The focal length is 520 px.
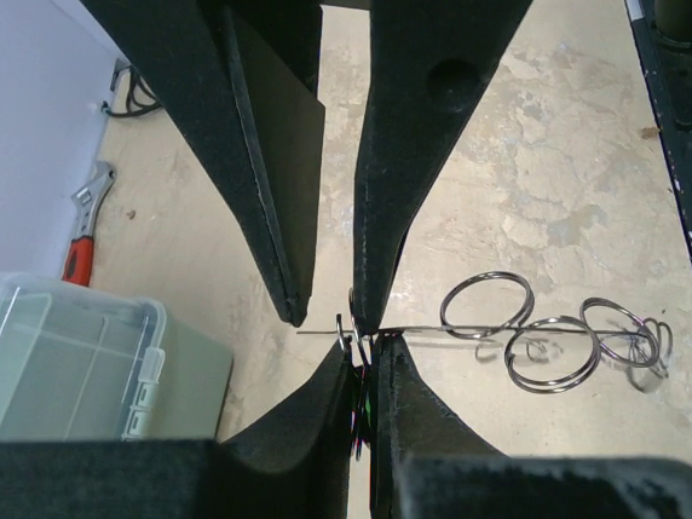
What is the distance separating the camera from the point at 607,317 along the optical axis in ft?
1.187

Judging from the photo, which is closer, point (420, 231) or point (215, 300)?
point (420, 231)

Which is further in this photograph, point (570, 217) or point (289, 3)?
point (570, 217)

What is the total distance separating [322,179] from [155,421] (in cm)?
27.9

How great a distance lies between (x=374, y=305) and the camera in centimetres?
11.5

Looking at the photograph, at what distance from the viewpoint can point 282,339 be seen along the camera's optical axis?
0.498 meters

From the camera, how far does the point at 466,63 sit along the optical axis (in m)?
0.067

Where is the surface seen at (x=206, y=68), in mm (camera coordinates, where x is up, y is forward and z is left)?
(27, 76, 19)

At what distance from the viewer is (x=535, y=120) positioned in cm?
45.5

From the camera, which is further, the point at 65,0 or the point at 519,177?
the point at 65,0

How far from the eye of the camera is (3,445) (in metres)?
0.036

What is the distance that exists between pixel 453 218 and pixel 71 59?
0.672 m

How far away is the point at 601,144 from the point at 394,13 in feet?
1.362

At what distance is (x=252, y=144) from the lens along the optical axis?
0.285 feet

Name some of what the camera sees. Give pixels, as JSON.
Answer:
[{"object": "thin silver wire keyring", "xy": [427, 330]}]

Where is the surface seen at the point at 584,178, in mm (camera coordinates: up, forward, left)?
(67, 411, -198)

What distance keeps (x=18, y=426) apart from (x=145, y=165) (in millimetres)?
445

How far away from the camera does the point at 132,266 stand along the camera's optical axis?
64.6 centimetres
